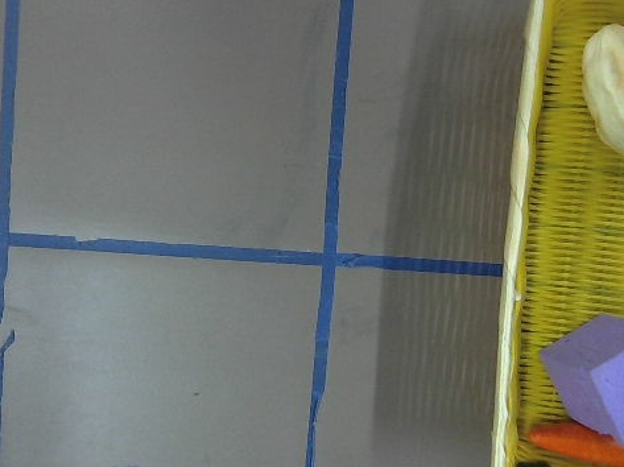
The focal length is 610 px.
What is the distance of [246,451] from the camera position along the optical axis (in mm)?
459

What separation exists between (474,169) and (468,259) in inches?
2.63

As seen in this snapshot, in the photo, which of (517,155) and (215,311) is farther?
(215,311)

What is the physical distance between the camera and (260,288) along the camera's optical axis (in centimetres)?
45.6

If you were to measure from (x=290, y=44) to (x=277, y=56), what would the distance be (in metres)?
0.013

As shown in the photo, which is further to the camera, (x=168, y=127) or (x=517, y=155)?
(x=168, y=127)

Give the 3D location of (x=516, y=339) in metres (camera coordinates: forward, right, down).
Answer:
(0.426, 0.140, 0.073)

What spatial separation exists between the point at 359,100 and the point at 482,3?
0.114m

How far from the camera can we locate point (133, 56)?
44.3cm

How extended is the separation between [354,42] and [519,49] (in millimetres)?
122

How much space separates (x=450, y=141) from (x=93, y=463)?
0.363 m

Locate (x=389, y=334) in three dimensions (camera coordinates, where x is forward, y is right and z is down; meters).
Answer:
(0.464, 0.059, 0.076)

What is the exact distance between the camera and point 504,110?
46.5cm

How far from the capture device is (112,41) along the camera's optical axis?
442 mm

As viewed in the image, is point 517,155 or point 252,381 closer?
point 517,155

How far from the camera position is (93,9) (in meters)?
0.440

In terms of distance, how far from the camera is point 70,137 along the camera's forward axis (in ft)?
1.451

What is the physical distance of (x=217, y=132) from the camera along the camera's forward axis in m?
0.450

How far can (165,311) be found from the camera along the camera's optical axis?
1.481 feet

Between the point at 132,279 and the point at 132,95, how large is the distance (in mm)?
134

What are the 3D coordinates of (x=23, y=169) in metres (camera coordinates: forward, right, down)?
(0.441, -0.212, -0.047)
